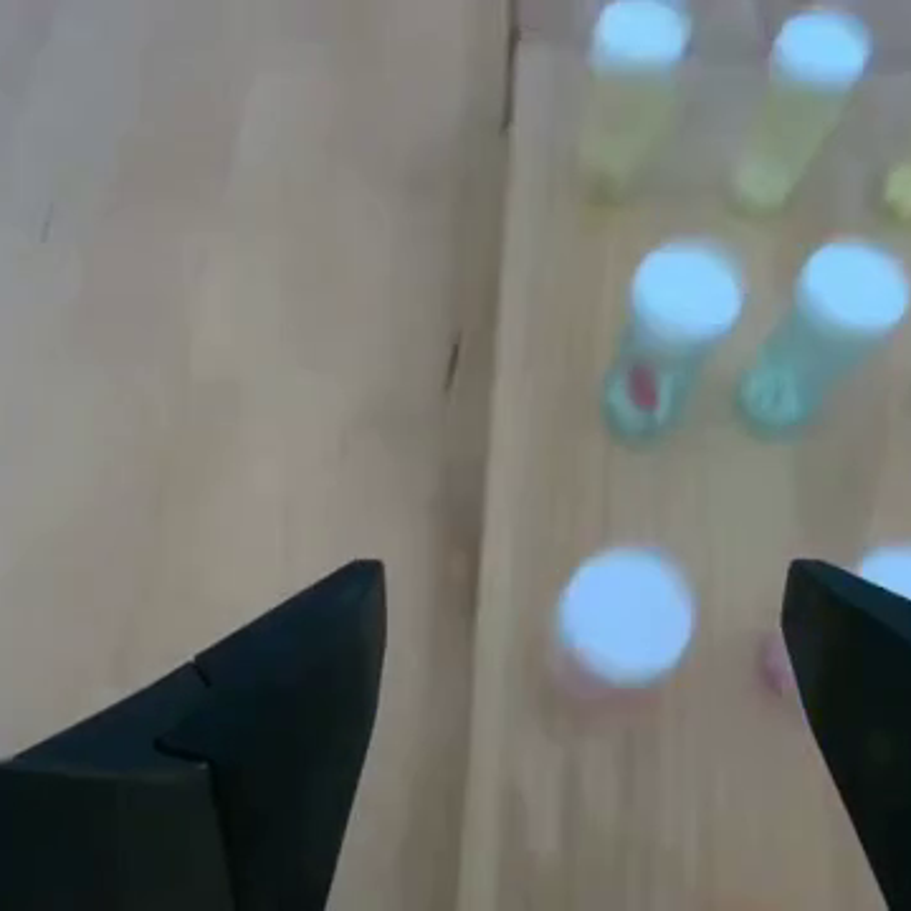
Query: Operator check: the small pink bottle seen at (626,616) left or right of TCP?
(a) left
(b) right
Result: (b) right
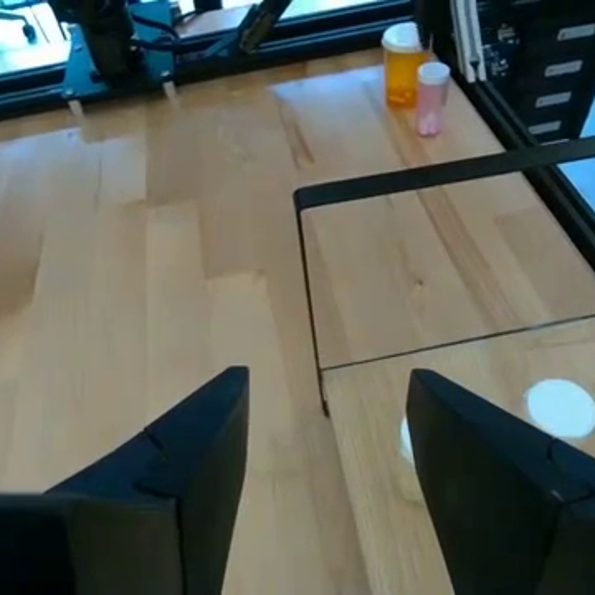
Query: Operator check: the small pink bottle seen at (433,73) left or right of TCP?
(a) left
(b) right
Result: (b) right
